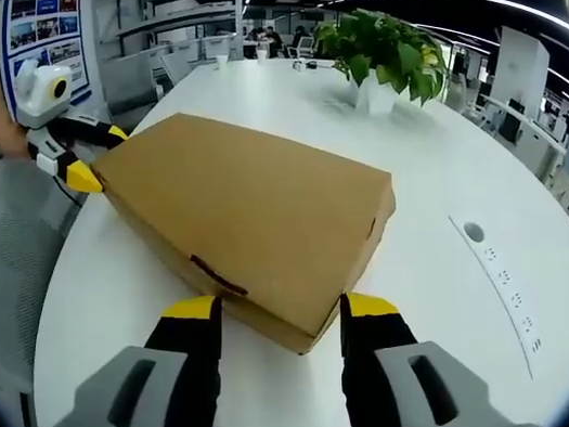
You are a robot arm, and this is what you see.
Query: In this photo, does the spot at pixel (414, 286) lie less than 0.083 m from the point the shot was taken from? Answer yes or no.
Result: no
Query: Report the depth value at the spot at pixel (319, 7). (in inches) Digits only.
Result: 176.8
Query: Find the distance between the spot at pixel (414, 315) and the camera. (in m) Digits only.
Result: 0.181
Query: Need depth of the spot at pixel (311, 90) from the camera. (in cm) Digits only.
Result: 69.5
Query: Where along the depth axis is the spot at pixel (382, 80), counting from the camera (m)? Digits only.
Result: 0.426
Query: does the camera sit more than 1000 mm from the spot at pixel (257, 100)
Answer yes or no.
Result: no
